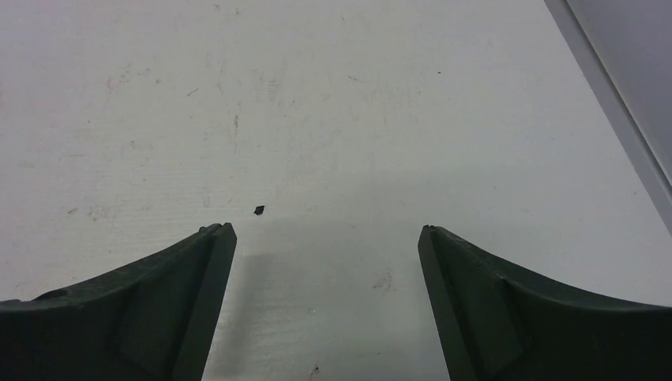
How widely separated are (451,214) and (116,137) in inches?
8.05

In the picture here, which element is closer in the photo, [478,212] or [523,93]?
[478,212]

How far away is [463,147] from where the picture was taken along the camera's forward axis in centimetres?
22.4

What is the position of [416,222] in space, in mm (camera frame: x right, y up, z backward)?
(47, -19, -197)

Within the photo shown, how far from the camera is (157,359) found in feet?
0.28

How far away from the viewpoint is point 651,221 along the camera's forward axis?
0.21 m

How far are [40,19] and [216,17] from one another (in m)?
0.12

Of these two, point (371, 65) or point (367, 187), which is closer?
point (367, 187)

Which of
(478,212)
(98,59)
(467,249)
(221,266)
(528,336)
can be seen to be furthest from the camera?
(98,59)

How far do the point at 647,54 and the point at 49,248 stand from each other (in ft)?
1.46

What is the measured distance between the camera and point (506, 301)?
79 mm

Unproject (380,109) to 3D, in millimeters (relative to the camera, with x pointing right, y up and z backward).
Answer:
(32, 54, -232)

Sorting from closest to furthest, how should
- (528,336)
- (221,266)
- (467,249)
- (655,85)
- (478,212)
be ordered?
(528,336)
(467,249)
(221,266)
(478,212)
(655,85)

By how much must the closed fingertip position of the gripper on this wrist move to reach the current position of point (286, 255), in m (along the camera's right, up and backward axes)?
(-0.022, -0.016, -0.033)

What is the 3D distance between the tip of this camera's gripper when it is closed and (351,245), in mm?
42

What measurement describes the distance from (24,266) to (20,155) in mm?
69

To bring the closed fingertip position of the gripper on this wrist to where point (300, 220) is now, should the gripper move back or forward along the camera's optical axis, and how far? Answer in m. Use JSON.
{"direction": "forward", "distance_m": 0.042}

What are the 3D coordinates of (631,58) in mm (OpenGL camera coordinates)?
(258, 114, -294)

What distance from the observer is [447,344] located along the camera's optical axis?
119mm

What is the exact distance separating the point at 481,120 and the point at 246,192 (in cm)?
16.4

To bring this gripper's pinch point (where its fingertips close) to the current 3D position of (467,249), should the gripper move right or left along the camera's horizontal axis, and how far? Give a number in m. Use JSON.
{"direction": "right", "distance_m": 0.046}

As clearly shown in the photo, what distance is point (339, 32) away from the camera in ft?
0.86

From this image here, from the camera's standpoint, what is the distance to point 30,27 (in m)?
0.24

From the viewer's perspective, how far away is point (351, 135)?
0.722ft

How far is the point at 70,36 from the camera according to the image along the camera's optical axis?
0.24 meters

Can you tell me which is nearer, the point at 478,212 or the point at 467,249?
the point at 467,249

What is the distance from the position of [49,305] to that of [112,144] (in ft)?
0.56
